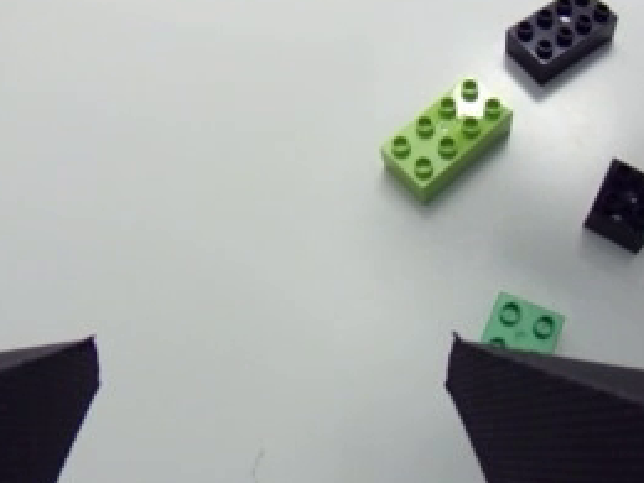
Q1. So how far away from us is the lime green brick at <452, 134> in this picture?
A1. Approx. 25.8 centimetres

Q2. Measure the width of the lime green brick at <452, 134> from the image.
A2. Approx. 3.4 centimetres

